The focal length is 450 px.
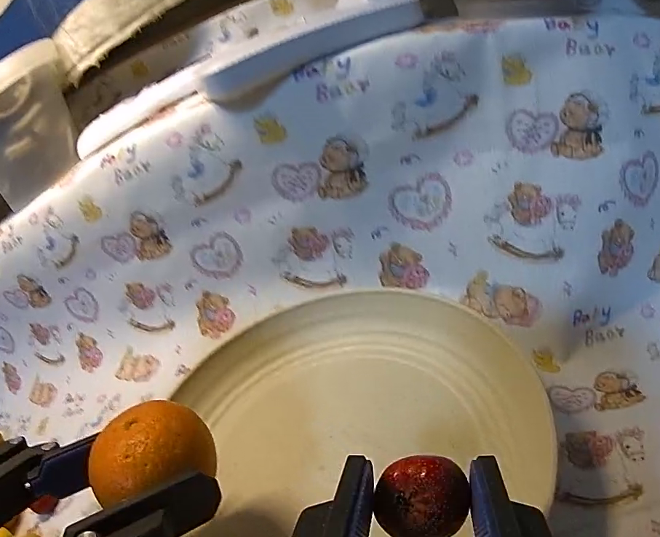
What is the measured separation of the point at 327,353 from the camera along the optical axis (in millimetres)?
232

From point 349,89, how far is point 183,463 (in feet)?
0.61

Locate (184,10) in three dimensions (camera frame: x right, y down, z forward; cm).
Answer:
(-12.7, -21.2, 30.7)

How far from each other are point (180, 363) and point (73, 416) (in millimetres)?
111

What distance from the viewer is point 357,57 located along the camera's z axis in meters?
0.21

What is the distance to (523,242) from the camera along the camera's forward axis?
0.752 feet

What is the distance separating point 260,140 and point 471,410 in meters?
0.18

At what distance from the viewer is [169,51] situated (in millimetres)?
321

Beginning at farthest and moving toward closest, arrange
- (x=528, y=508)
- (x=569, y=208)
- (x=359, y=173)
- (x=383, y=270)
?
(x=383, y=270), (x=359, y=173), (x=569, y=208), (x=528, y=508)

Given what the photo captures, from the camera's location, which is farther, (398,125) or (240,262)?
(240,262)

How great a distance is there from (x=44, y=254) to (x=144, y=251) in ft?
0.29

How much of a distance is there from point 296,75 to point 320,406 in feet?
0.55

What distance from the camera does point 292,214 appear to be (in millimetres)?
263

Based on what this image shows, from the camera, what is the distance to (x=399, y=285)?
272mm

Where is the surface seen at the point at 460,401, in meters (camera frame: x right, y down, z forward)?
(0.056, 0.057, 0.179)

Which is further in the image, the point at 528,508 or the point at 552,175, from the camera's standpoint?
the point at 552,175

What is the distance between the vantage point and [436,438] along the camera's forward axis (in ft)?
0.56

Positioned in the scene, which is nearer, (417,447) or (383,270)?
(417,447)

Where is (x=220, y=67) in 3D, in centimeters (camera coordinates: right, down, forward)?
(-5.8, -10.2, 20.6)

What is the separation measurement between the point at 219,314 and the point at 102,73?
0.25 m

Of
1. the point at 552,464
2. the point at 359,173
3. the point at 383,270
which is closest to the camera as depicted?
the point at 552,464

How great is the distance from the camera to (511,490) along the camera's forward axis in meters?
0.13

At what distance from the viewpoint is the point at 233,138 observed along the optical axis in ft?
0.78
